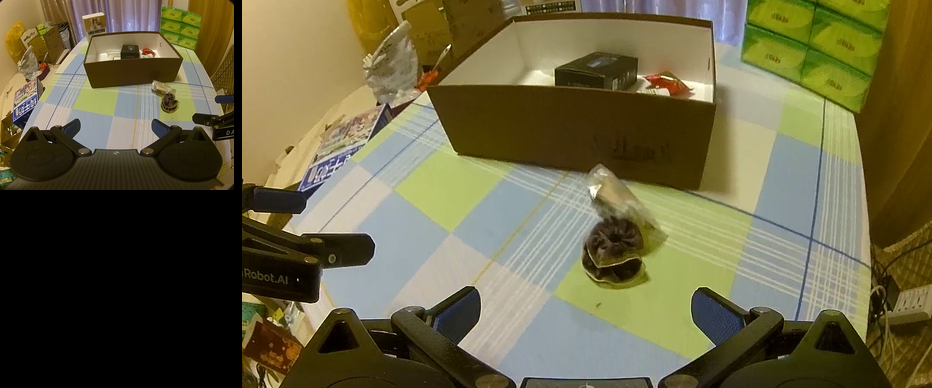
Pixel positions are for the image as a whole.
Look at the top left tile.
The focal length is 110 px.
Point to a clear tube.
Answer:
[112, 52]

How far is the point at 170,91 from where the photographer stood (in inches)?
13.10

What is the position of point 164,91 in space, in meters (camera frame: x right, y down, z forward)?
(0.164, -0.006, 0.342)

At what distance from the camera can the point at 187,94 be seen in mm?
362

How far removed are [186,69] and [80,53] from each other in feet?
1.935

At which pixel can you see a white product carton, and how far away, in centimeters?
[95,24], 55.7 centimeters

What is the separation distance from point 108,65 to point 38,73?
929mm

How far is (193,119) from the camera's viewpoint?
15.2 centimetres

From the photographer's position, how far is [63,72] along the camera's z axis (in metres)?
0.493

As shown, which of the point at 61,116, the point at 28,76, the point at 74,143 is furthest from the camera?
the point at 28,76

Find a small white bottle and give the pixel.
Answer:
[147, 56]

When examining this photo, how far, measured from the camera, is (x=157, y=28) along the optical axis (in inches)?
49.57

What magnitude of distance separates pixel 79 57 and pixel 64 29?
1112 mm

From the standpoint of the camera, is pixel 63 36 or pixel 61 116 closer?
pixel 61 116

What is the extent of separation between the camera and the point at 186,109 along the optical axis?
32.3cm

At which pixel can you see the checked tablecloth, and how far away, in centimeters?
(95, 102), 37.4 centimeters

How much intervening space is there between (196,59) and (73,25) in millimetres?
1635

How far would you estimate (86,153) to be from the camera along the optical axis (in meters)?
0.058

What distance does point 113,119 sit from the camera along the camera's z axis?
327 mm

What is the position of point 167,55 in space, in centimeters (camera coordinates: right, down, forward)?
(23.2, -16.8, 43.0)

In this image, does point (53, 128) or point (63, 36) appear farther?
point (63, 36)
